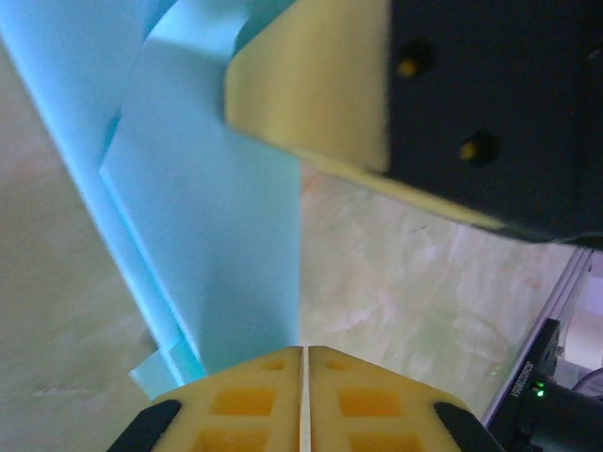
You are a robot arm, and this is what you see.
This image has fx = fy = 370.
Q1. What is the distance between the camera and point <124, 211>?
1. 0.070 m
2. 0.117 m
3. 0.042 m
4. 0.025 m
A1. 1. 0.070 m

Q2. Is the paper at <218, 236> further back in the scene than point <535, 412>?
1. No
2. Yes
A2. 1. No

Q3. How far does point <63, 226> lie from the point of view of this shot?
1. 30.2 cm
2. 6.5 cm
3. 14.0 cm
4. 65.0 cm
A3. 2. 6.5 cm

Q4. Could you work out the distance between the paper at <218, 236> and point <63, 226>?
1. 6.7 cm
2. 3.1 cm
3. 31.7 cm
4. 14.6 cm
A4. 2. 3.1 cm

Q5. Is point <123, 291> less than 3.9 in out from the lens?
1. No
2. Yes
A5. 2. Yes

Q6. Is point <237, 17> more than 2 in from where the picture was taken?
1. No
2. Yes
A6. 2. Yes

